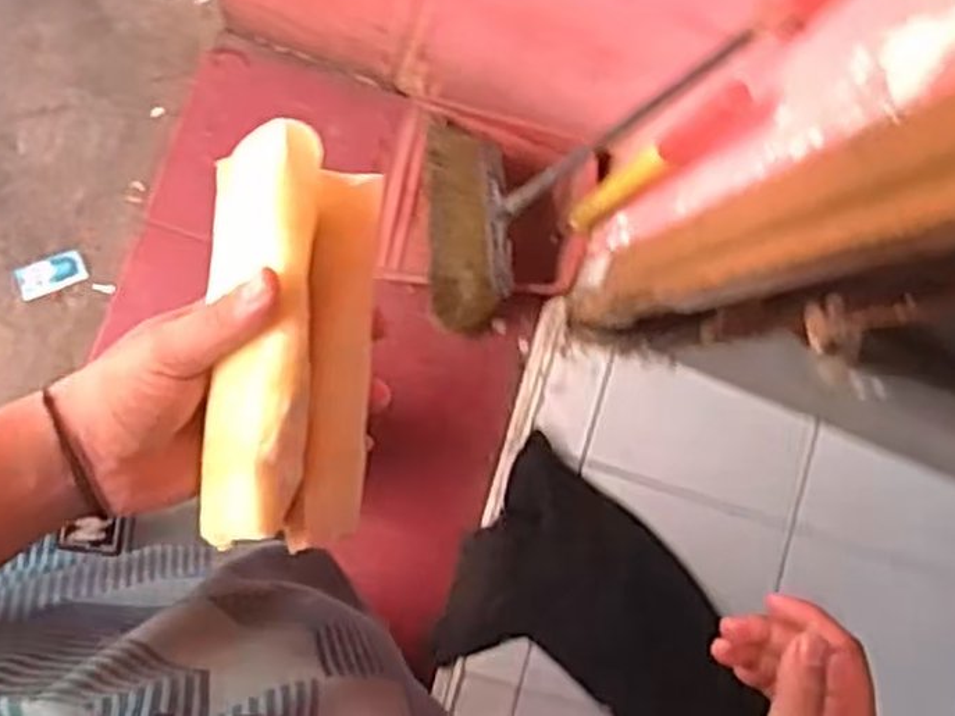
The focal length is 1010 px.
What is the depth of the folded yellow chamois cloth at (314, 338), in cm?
40.9
